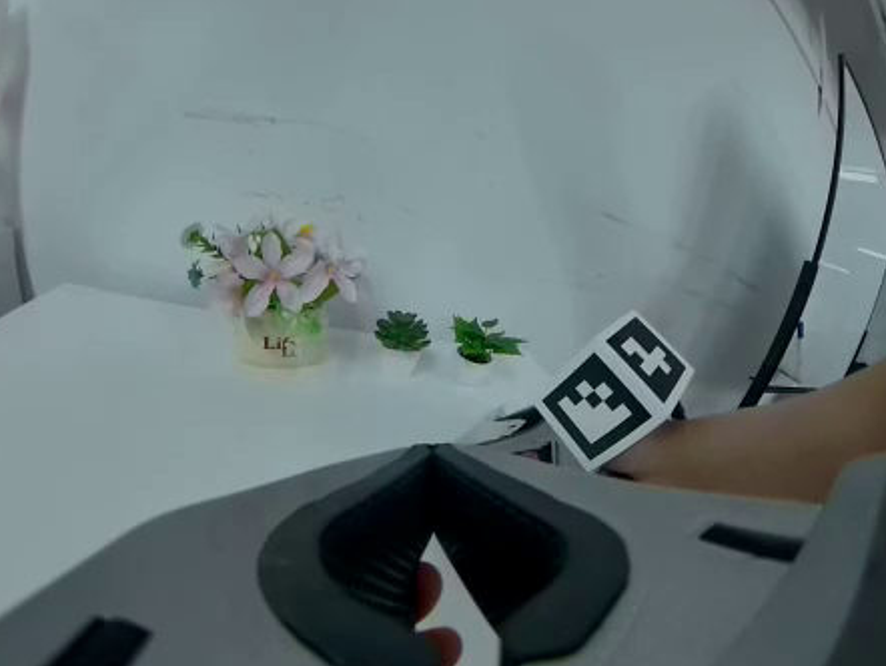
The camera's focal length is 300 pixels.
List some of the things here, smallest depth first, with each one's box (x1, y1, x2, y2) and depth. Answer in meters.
black and white marker: [537, 313, 694, 469]; 0.156 m
small green potted plant: [375, 311, 431, 379]; 0.385 m
small green potted plant: [453, 317, 525, 385]; 0.402 m

